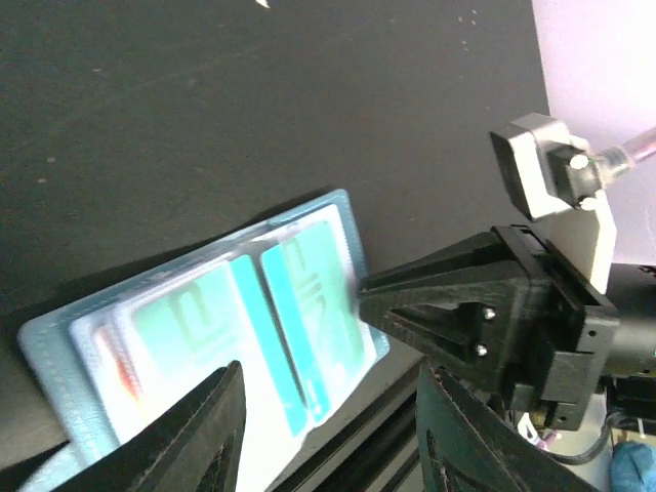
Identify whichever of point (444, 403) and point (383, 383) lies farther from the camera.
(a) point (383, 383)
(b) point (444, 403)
(a)

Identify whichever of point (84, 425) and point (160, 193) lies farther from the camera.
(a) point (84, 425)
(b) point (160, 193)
(b)

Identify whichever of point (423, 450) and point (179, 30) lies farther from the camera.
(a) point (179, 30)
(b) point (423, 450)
(a)

